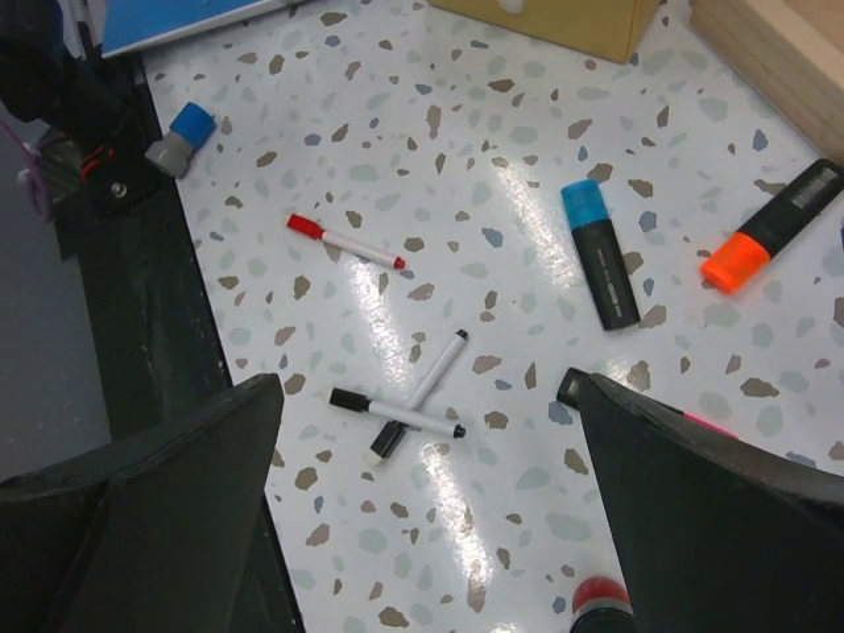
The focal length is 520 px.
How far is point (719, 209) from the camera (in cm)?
34.6
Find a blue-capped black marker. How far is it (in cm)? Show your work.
Pixel: (599, 251)
Opposite edges: (577, 182), (623, 327)
Size in the image = √((623 - 577)² + (327 - 182)²) = 152 px
True size ≈ 10.5 cm
Distance from the camera = focal length × true size / size in the image = 520 × 10.5 / 152 = 35.9 cm
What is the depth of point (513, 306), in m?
0.368
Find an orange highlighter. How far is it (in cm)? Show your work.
Pixel: (774, 224)
Opposite edges: (761, 209), (790, 240)
Size in the image = √((790 - 761)² + (240 - 209)²) = 42 px
True size ≈ 2.6 cm
Distance from the camera = focal length × true size / size in the image = 520 × 2.6 / 42 = 32.2 cm
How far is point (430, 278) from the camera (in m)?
0.389
